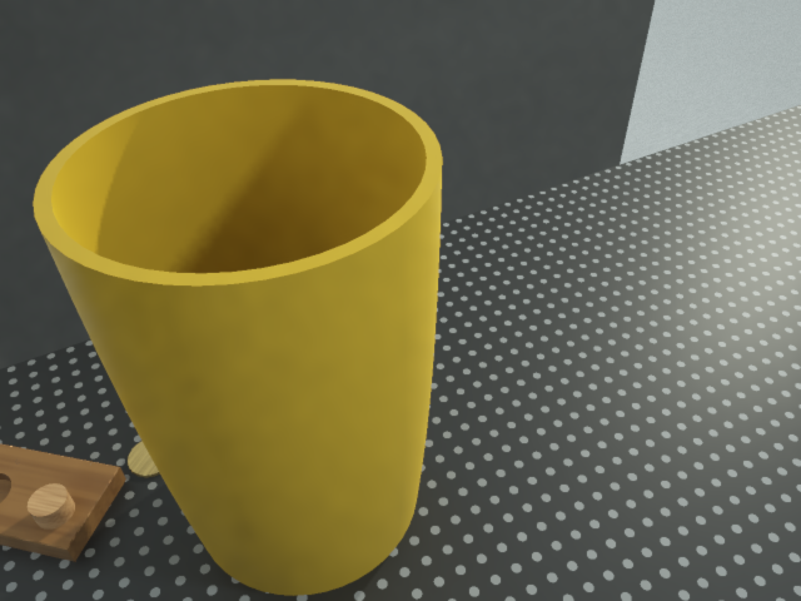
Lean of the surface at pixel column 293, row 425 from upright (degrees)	2
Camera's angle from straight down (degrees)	49
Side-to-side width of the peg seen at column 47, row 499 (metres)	0.016
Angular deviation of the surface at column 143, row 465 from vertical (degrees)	90
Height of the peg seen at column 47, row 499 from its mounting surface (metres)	0.010
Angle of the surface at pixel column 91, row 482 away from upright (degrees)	90
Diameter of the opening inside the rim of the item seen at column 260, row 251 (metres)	0.111
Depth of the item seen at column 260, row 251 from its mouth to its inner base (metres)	0.172
